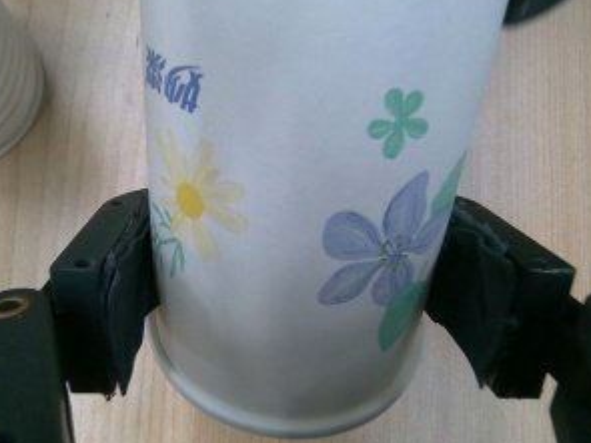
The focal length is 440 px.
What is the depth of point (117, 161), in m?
0.172
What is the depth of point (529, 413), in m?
0.162
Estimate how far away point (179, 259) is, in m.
0.076
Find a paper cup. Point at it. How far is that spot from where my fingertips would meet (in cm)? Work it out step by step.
Where the fingertips would meet: at (281, 222), depth ~ 11.2 cm
Paper cup: at (317, 71), depth ~ 5.4 cm
Ahead = object depth - fingertip depth = 5.4 - 11.2 = -5.8 cm
Right of the fingertips ~ -0.1 cm
Down from the fingertips ~ -2.0 cm
Total distance = sqrt(ahead**2 + right**2 + down**2) = sqrt((-5.8)**2 + (-0.1)**2 + (-2.0)**2) = 6.1 cm
